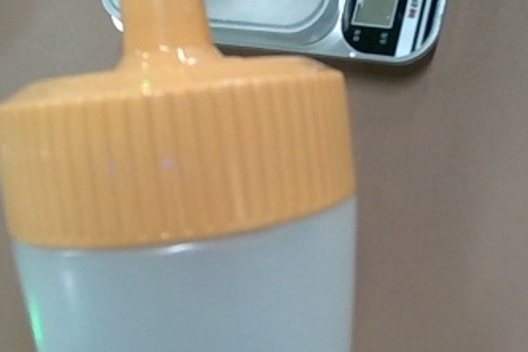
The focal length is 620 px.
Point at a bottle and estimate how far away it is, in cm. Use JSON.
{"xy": [180, 182], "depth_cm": 7.7}
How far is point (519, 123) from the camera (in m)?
0.298
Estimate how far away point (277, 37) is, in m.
0.318
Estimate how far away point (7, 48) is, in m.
0.431
